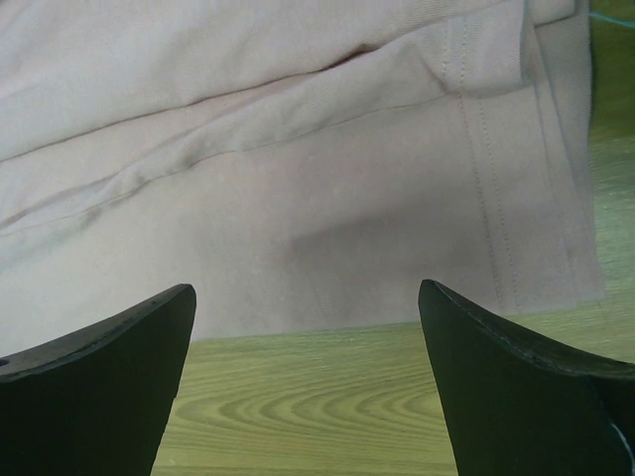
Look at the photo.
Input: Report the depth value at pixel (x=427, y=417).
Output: Estimated at 0.203 m.
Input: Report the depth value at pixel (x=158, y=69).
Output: Estimated at 0.189 m.
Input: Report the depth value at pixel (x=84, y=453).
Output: Estimated at 0.081 m.
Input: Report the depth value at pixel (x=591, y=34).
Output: Estimated at 0.138 m.
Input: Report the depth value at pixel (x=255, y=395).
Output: Estimated at 0.232 m.
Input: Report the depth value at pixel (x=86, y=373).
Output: Estimated at 0.081 m.
